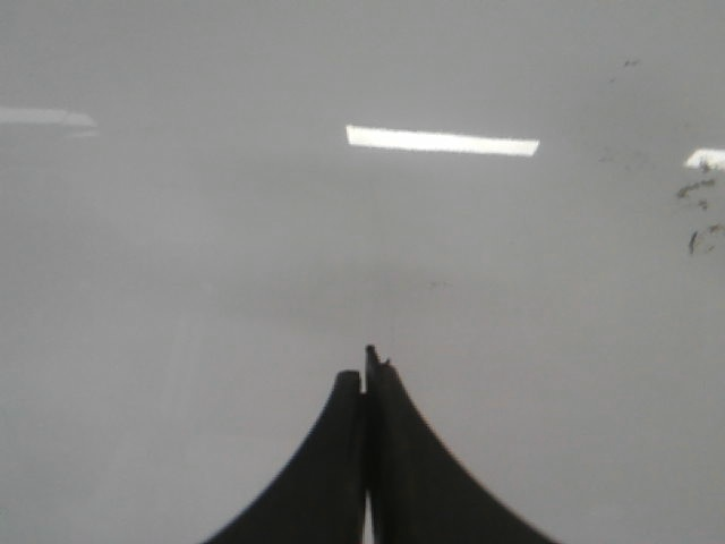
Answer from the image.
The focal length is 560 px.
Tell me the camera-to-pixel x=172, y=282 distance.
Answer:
It's about 375 millimetres away.
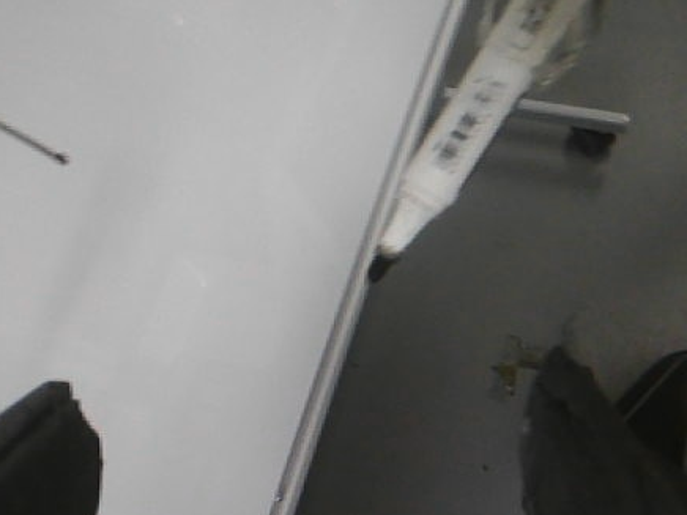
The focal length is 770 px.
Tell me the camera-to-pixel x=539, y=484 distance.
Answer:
It's about 108 millimetres away.
